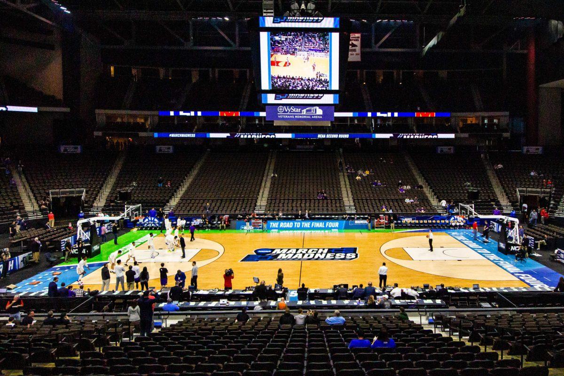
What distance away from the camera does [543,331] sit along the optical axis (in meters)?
10.1

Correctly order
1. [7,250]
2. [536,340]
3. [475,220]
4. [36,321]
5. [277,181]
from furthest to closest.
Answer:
[277,181] > [475,220] > [7,250] > [36,321] > [536,340]

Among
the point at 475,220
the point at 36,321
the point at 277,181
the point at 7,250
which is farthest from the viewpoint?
the point at 277,181

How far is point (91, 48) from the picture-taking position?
4538 cm

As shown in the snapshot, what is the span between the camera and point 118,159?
44.9m

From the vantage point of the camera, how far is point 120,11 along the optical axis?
3631 cm

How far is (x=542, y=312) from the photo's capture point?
14375 mm

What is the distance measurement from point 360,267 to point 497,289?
24.2ft

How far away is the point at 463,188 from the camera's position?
4003cm

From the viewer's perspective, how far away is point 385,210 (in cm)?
3653

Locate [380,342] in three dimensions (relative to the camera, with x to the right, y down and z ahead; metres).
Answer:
(1.93, 3.04, 8.41)

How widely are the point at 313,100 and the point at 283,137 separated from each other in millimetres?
16601

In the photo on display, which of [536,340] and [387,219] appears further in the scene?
[387,219]

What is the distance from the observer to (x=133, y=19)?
1512 inches

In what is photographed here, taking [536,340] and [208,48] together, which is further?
[208,48]

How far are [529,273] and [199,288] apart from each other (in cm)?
1609

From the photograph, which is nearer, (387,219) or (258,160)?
(387,219)

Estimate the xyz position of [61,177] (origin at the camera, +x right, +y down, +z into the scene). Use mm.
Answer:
(-20001, -916, 38781)

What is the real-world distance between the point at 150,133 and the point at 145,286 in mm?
29082

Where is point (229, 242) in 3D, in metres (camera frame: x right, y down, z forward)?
(-3.66, 3.79, 29.86)

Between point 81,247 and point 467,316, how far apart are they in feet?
67.0

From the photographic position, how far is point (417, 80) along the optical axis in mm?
50500

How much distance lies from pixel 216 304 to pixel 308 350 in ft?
26.3
